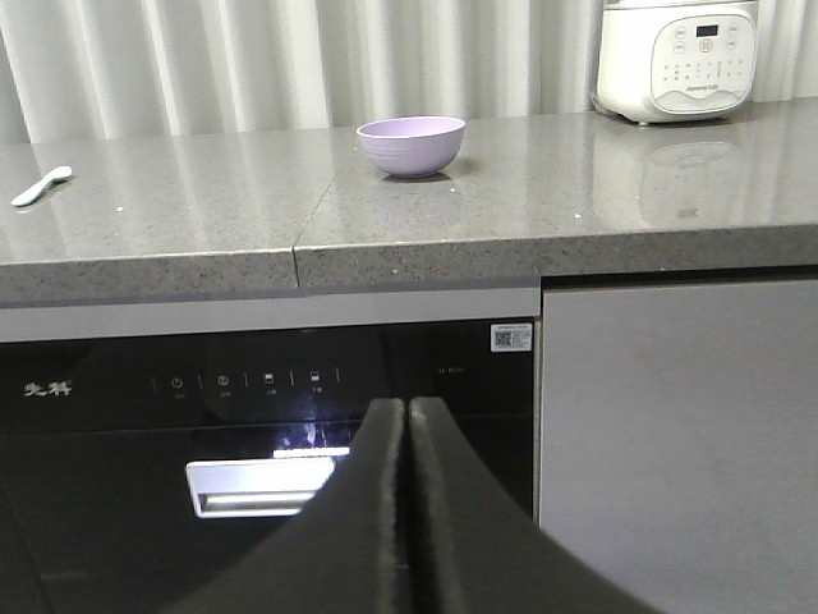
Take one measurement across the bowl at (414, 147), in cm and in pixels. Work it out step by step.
True span ≈ 11.7 cm
Edges: (361, 147), (459, 147)
Span in pixels = 459 - 361 = 98 px
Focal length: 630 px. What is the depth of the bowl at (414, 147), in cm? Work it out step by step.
Distance = focal length × true span / span in pixels = 630 × 11.7 / 98 = 75.2 cm
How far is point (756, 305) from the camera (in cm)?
58.8
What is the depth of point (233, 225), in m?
0.647
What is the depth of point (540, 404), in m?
0.646
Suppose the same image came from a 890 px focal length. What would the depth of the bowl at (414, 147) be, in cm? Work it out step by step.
Distance = focal length × true span / span in pixels = 890 × 11.7 / 98 = 106.3 cm
